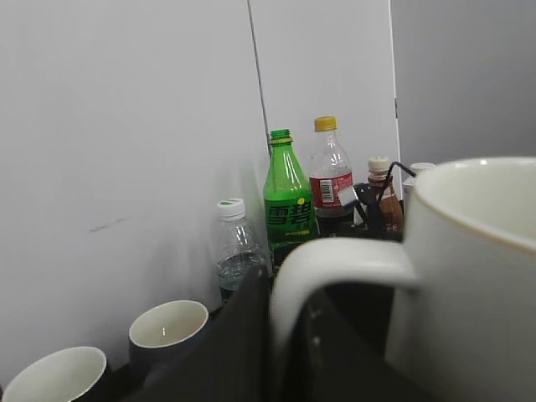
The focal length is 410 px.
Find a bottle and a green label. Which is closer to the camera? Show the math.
Bottle: pixel (330, 175), depth: about 57.1 cm
Green label: pixel (291, 222), depth: about 50.4 cm
Compare the depths: 50.4 < 57.1
Answer: green label
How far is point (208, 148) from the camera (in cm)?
54.1
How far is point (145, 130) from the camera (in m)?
0.479
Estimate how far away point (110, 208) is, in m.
0.458
